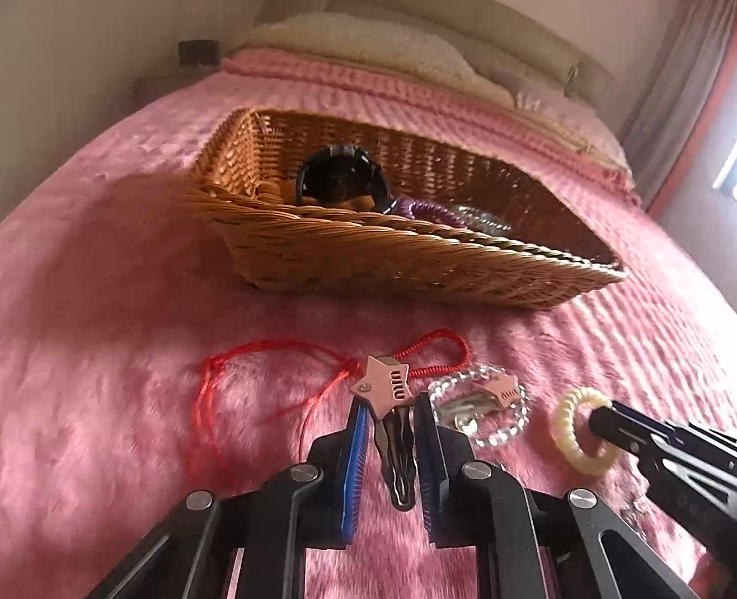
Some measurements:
please estimate depth for the spot at <488, 123>
Answer in cm.
=> 88.8 cm
Can you tell me which is farther away, the spot at <669, 279> or the spot at <402, 550>?
=> The spot at <669, 279>
Depth to the spot at <624, 91>, please. Answer in cm.
=> 148.2 cm
What's the camera's distance to the spot at <555, 125>? Answer in cm.
=> 106.3 cm
Of the spot at <146, 363> and the spot at <210, 319>, which sits deeper in the scene?
=> The spot at <210, 319>
Any idea how far the spot at <146, 363> is from the spot at <669, 279>? Answer in cm.
=> 78.4 cm
